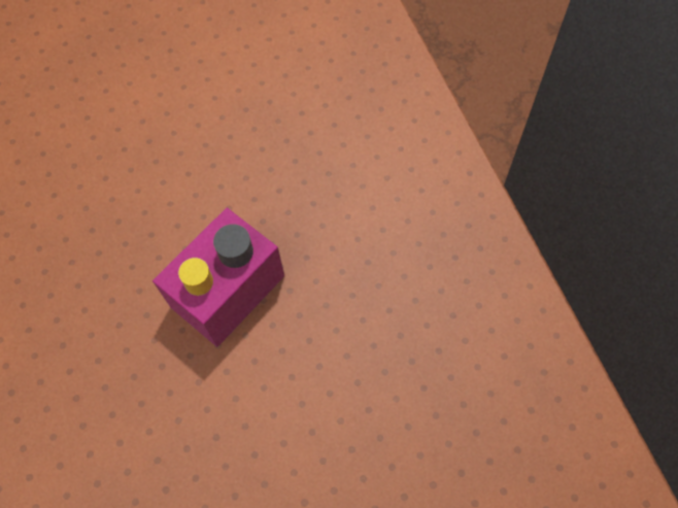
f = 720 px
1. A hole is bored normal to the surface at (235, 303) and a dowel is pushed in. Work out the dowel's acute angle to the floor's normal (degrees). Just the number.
90
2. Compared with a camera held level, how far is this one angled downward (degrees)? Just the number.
65
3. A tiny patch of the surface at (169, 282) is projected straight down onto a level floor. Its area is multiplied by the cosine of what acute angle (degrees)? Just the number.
0
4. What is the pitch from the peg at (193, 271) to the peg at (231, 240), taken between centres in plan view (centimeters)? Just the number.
3
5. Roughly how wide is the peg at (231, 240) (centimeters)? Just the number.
2
